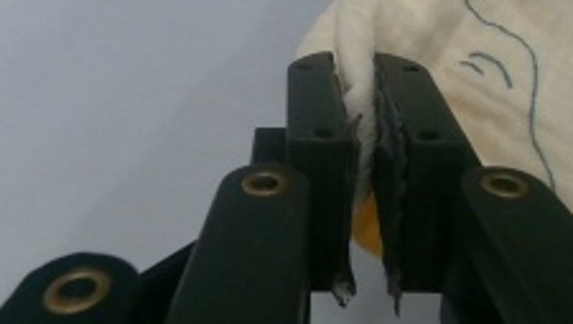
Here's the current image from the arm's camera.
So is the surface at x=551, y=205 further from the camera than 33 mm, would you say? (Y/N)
Y
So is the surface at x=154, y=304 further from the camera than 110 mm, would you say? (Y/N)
N
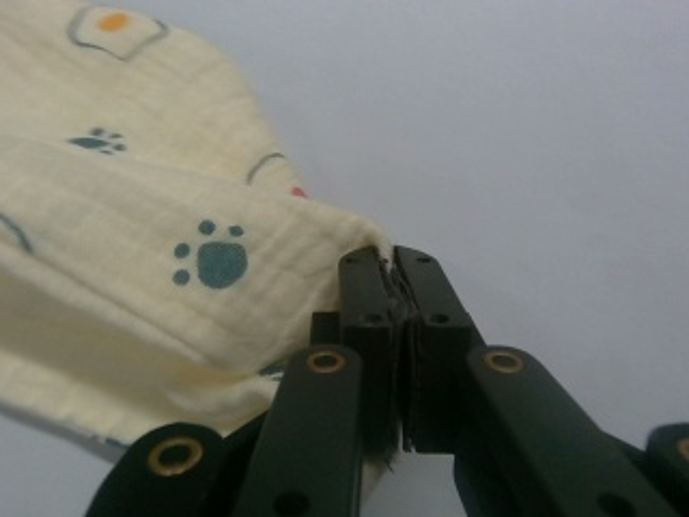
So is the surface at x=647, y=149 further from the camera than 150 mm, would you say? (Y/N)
Y
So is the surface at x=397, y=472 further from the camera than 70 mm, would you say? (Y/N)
Y
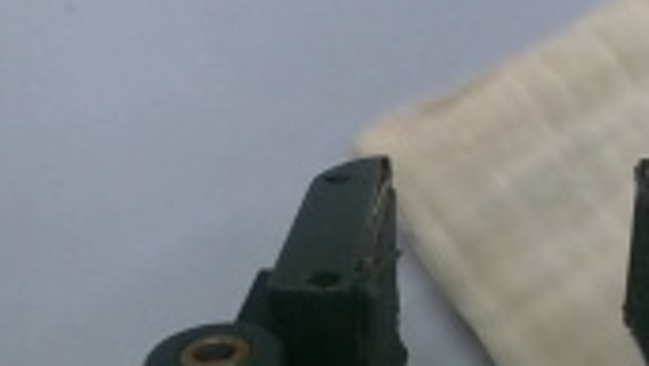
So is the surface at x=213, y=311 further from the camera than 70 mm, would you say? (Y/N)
Y
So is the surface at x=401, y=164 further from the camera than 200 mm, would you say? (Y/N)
N
